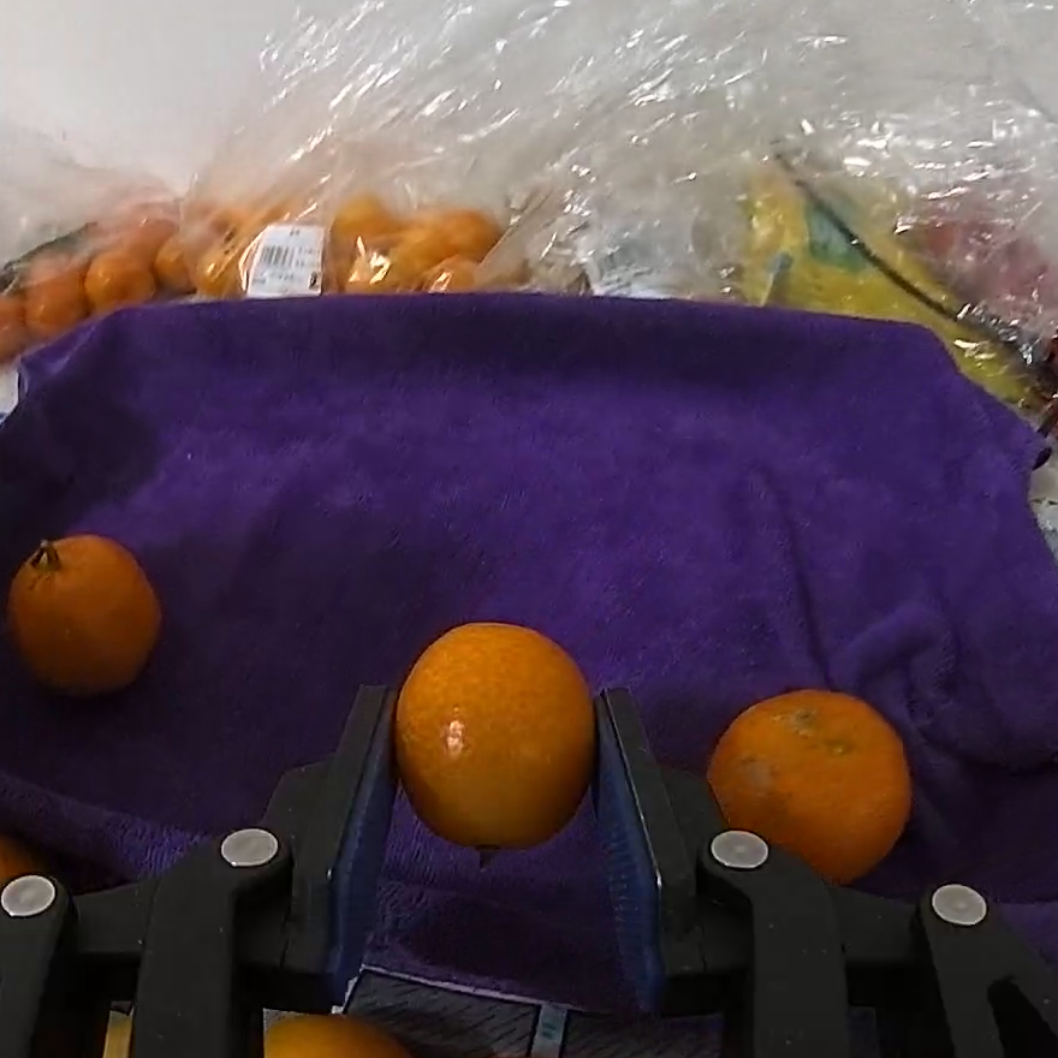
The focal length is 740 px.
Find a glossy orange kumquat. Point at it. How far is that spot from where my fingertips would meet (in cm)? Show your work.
Where the fingertips would meet: pixel (500, 725), depth ≈ 12.9 cm
Glossy orange kumquat: pixel (495, 735), depth ≈ 10.1 cm
Forward = object depth - fingertip depth = 10.1 - 12.9 = -2.8 cm
Right of the fingertips ≈ -0.1 cm
Down from the fingertips ≈ -0.6 cm
Straight-line distance = √(forward² + right² + down²) = √((-2.8)² + (-0.1)² + (-0.6)²) = 2.9 cm
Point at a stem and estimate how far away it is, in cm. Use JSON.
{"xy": [47, 556], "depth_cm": 16.9}
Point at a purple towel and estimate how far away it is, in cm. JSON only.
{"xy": [481, 474], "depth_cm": 23.5}
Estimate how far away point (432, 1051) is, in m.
0.115
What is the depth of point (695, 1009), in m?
0.066
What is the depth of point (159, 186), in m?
0.382
